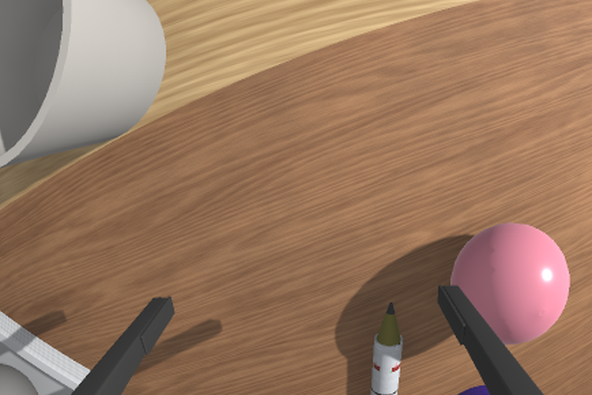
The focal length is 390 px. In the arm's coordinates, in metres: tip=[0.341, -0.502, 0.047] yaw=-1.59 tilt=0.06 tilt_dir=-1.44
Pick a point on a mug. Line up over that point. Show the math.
Mug: at (18, 49)
Where the gripper would land: (301, 235)
Error right in the image ≈ -0.131 m
Error up in the image ≈ 0.103 m
Image right, in the arm's axes = (cos(yaw), sin(yaw)) = (cos(-1.59), sin(-1.59)) = (-0.019, -1.000)
Image up, in the arm's axes = (-sin(yaw), cos(yaw)) = (1.000, -0.019)
Move = error right × image right + error up × image up = -0.131 × (-0.019, -1.000) + 0.103 × (1.000, -0.019) = (0.105, 0.129) m
Target = tip + move = (0.341, -0.502) + (0.105, 0.129) = (0.446, -0.373) m
Length of the move = √(0.105² + 0.129²) = 0.166 m
Lined up before moving (within 0.02 m)? 0.166 ≥ 0.02, so no
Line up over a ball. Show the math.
Ball: at (513, 279)
Where the gripper would land: (301, 235)
Error right in the image ≈ 0.082 m
Error up in the image ≈ -0.007 m
Image right, in the arm's axes = (cos(yaw), sin(yaw)) = (cos(-1.59), sin(-1.59)) = (-0.019, -1.000)
Image up, in the arm's axes = (-sin(yaw), cos(yaw)) = (1.000, -0.019)
Move = error right × image right + error up × image up = 0.082 × (-0.019, -1.000) + (-0.007) × (1.000, -0.019) = (-0.009, -0.082) m
Target = tip + move = (0.341, -0.502) + (-0.009, -0.082) = (0.332, -0.584) m
Length of the move = √((-0.009)² + (-0.082)²) = 0.082 m
Lined up before moving (within 0.02 m)? 0.082 ≥ 0.02, so no
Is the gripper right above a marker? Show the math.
Marker: at (385, 372)
Where the gripper would land: (301, 235)
Error right in the image ≈ 0.037 m
Error up in the image ≈ -0.074 m
Image right, in the arm's axes = (cos(yaw), sin(yaw)) = (cos(-1.59), sin(-1.59)) = (-0.019, -1.000)
Image up, in the arm's axes = (-sin(yaw), cos(yaw)) = (1.000, -0.019)
Move = error right × image right + error up × image up = 0.037 × (-0.019, -1.000) + (-0.074) × (1.000, -0.019) = (-0.075, -0.036) m
Target = tip + move = (0.341, -0.502) + (-0.075, -0.036) = (0.266, -0.538) m
Length of the move = √((-0.075)² + (-0.036)²) = 0.083 m
Lined up (within 0.02 m)? 0.083 ≥ 0.02, so no
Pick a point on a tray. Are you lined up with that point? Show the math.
Tray: at (27, 346)
Where the gripper would land: (301, 235)
Error right in the image ≈ -0.176 m
Error up in the image ≈ -0.060 m
Image right, in the arm's axes = (cos(yaw), sin(yaw)) = (cos(-1.59), sin(-1.59)) = (-0.019, -1.000)
Image up, in the arm's axes = (-sin(yaw), cos(yaw)) = (1.000, -0.019)
Move = error right × image right + error up × image up = -0.176 × (-0.019, -1.000) + (-0.060) × (1.000, -0.019) = (-0.057, 0.177) m
Target = tip + move = (0.341, -0.502) + (-0.057, 0.177) = (0.284, -0.325) m
Length of the move = √((-0.057)² + 0.177²) = 0.186 m
Lined up (within 0.02 m)? 0.186 ≥ 0.02, so no
